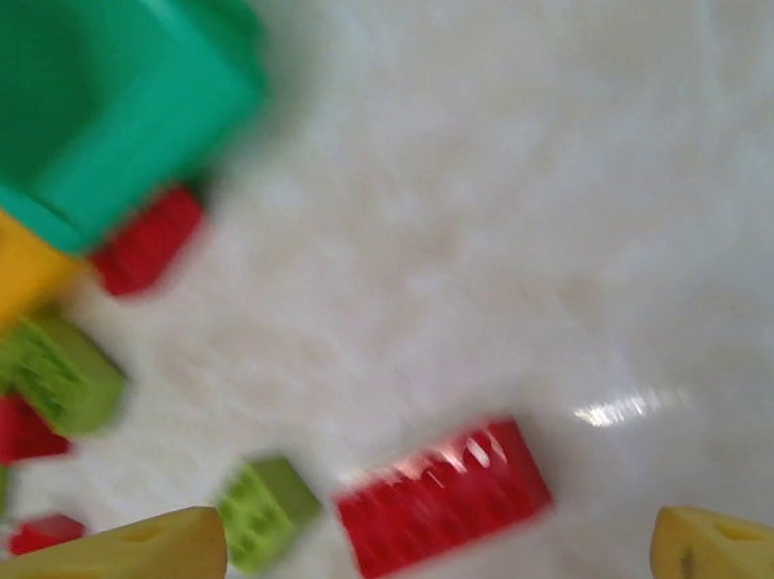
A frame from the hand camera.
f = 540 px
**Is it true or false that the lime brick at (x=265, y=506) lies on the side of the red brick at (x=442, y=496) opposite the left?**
false

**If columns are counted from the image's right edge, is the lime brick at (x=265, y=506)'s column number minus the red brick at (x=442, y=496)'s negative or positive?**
positive

